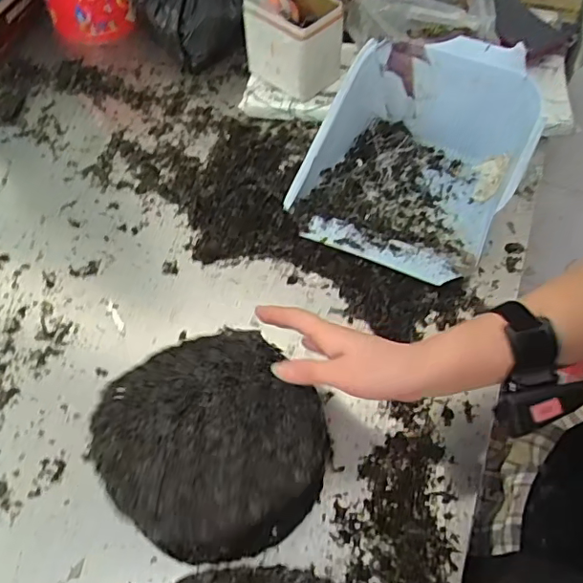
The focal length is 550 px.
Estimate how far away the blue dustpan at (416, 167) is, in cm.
64.7
